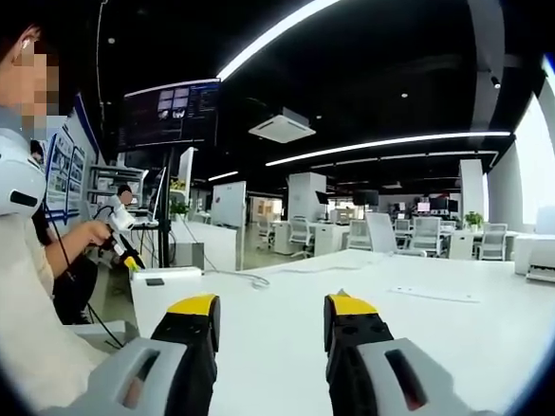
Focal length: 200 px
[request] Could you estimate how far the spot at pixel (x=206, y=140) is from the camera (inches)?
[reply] roughly 33 in
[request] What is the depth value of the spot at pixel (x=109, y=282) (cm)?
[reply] roughly 169 cm
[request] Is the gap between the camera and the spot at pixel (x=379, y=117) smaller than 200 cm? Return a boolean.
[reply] false
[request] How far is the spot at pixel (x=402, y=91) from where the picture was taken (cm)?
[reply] roughly 195 cm
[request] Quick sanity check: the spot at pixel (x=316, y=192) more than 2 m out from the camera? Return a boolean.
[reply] true
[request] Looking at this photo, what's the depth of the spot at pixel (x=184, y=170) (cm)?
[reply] roughly 333 cm
